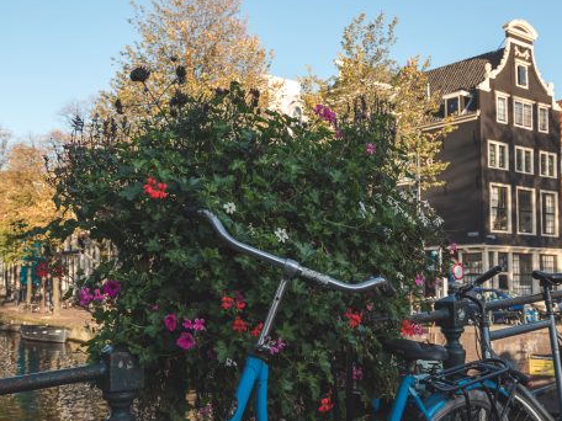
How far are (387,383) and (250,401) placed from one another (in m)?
0.95

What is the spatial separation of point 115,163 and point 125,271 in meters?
0.47

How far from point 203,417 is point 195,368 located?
1.33 ft

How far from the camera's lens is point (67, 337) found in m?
28.7

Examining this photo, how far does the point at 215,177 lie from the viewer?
2726 mm

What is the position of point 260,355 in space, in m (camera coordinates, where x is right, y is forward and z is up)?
(-0.06, 2.24, -0.46)

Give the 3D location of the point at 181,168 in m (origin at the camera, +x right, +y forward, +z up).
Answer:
(-0.39, 2.79, 0.17)

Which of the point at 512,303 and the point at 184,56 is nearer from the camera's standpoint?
the point at 512,303

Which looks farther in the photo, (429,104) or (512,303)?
(429,104)

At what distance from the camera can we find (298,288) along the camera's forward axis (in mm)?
2596

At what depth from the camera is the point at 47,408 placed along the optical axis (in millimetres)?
17058

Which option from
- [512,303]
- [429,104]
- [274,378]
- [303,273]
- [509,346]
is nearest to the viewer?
[303,273]

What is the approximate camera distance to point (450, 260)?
3.97 metres

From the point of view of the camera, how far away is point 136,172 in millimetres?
2742

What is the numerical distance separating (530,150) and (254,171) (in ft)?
110

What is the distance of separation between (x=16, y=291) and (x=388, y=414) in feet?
171

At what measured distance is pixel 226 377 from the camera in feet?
9.23

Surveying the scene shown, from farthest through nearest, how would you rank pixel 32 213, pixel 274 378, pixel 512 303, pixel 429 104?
1. pixel 32 213
2. pixel 429 104
3. pixel 512 303
4. pixel 274 378

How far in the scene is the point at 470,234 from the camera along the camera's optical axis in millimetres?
31981

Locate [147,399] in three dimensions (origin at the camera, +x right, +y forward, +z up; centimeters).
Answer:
(-53, 280, -75)

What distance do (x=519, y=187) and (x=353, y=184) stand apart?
3212 cm

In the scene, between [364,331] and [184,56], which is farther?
[184,56]

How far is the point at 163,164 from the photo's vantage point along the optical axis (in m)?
2.77
